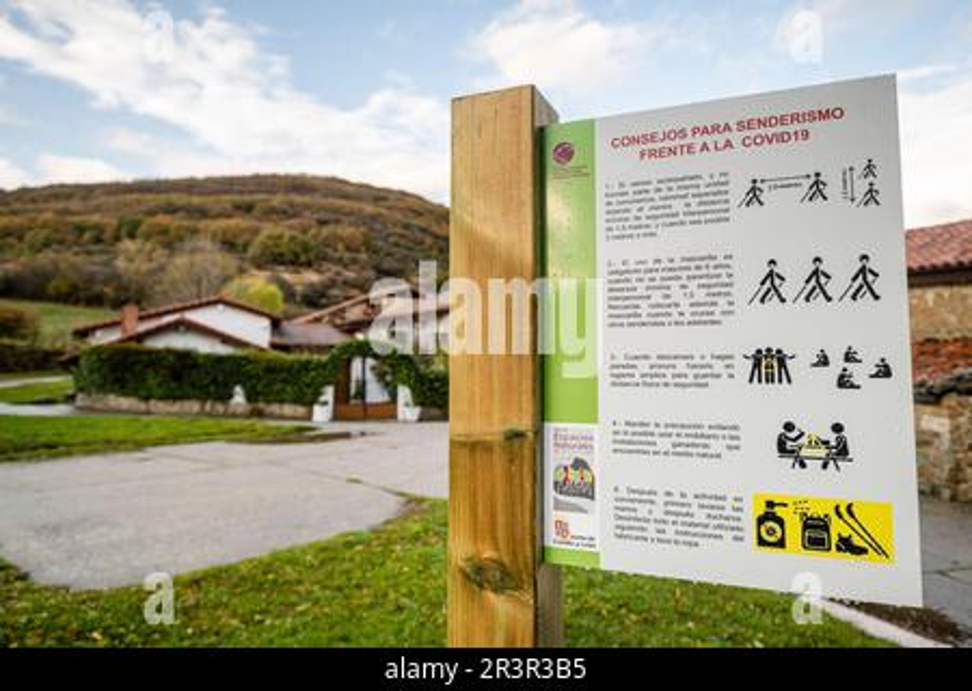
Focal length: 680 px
the white sign panel distance to camera (inches)	31.3
the wooden post distance from lens (inches)	34.3
the point at (731,562) depth (from camera) (inches)	31.5
